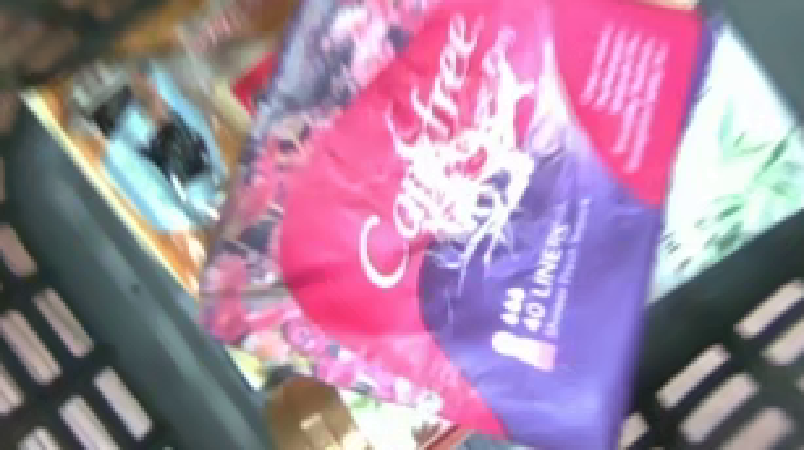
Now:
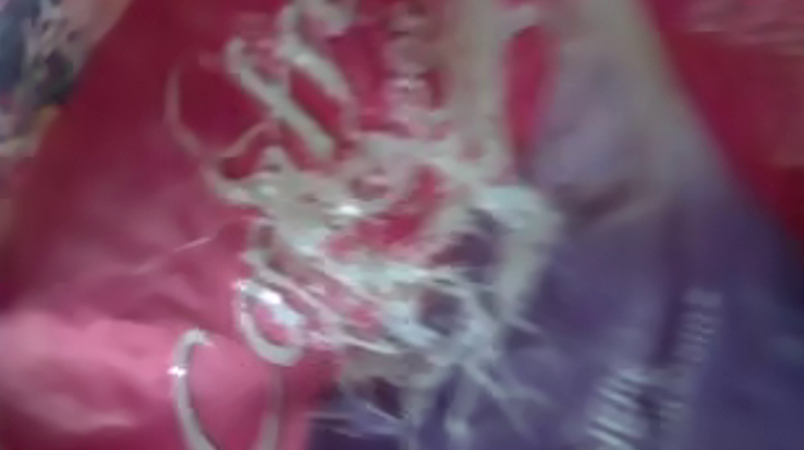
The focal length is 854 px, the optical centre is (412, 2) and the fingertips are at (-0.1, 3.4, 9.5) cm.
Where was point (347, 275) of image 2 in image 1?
[447, 189]
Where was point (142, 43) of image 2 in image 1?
[381, 86]
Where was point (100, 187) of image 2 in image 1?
[351, 146]
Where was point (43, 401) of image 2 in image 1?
[303, 245]
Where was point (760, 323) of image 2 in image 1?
[596, 210]
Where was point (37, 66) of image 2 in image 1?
[337, 92]
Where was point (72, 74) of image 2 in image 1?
[352, 96]
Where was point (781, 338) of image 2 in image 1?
[613, 218]
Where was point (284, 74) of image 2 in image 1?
[431, 104]
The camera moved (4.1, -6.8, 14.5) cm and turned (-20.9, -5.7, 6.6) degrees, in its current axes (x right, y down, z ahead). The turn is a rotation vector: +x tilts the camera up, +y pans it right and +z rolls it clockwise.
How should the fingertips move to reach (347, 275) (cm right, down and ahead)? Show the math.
Match in image 1: (447, 189)
Lens distortion: small
With the camera's turn undone = (447, 189) rotated by (20.9, 5.7, -6.6) degrees = (536, -136)
Disparity in y = -136 − 275 = -411 px
Pixels from centre = -136 − 2 = -138 px
Depth = (focal length × move down − pixels from centre × move ahead) ÷ disparity = (854 × (-6.8) − (-138) × 14.5) ÷ (-411) = (-5807.2 − (-2001)) ÷ (-411) = -3806.2 ÷ (-411) = 9.3 cm
Right of the camera = (x − centre x) × depth ÷ focal length = (347 − 412) × 9.3 ÷ 854 = -0.7 cm
Down from the camera = (y − centre y) × depth ÷ focal length = (275 − 2) × 9.3 ÷ 854 = 3.0 cm
Offset = (right, down, depth) − fingertips = (-0.7, 3.0, 9.3) − (-0.1, 3.4, 9.5) = (-0.6, -0.4, -0.2) cm
Between the fingers? yes
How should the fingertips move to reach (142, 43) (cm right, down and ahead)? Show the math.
Match in image 1: (381, 86)
Lens distortion: small
With the camera's turn undone = (381, 86) rotated by (20.9, 5.7, -6.6) degrees = (459, -233)
Disparity in x = 459 − 142 = 317 px
Pixels from centre = 459 − 412 = 47 px
Depth = (focal length × move right − pixels from centre × move ahead) ÷ disparity = (854 × 4.1 − 47 × 14.5) ÷ 317 = (3501.4 − 681.5) ÷ 317 = 2819.9 ÷ 317 = 8.9 cm
Right of the camera = (x − centre x) × depth ÷ focal length = (142 − 412) × 8.9 ÷ 854 = -2.8 cm
Down from the camera = (y − centre y) × depth ÷ focal length = (43 − 2) × 8.9 ÷ 854 = 0.4 cm
Offset = (right, down, depth) − fingertips = (-2.8, 0.4, 8.9) − (-0.1, 3.4, 9.5) = (-2.7, -3.0, -0.6) cm
Between the fingers? no
